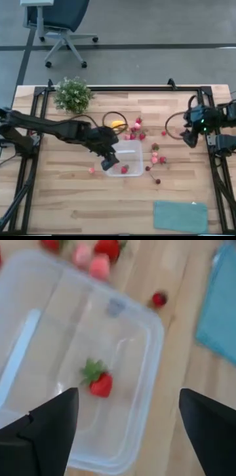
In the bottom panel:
[request] teleop here, will the red strawberry at (99, 382) fit between the pads at 0.06 m open?
[reply] Yes.
[request] How long is the red strawberry at (99, 382) at its longest point? (Unit: metres)
[reply] around 0.042 m
[request] What distance is the red strawberry at (99, 382) from the camera at? (Unit: metres)
[reply] Approximately 0.238 m.
